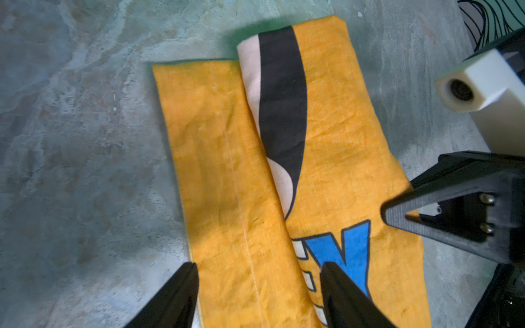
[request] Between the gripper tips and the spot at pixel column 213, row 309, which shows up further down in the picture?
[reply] the spot at pixel column 213, row 309
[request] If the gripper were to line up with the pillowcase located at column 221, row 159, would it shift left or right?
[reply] left
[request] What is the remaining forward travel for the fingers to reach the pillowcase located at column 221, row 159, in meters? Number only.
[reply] 0.07
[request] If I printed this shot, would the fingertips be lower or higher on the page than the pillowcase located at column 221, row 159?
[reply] lower
